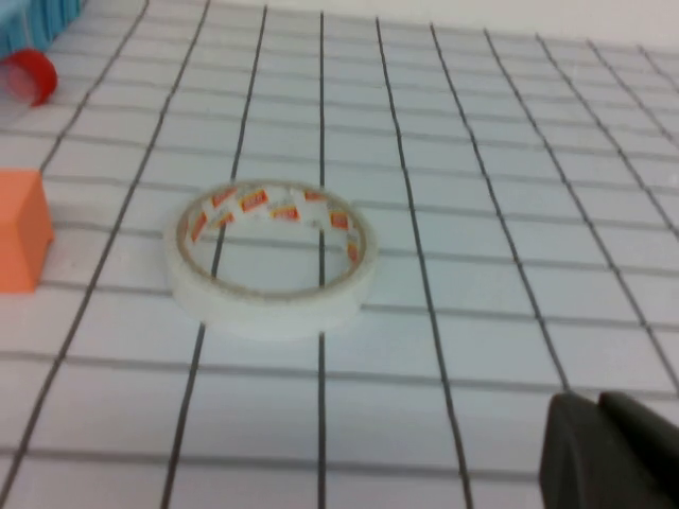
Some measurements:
Depth-wise, which is further back, the surface at 589,406 or the surface at 80,89?

The more distant is the surface at 80,89.

Depth-wise, which is further back, the surface at 473,439 or the surface at 539,276?

The more distant is the surface at 539,276.

Depth-wise, which is further back, the surface at 404,220 or the surface at 317,121?

The more distant is the surface at 317,121.

If I'm looking through this camera, how far away is the surface at 197,422? [m]

Close to 0.222 m.

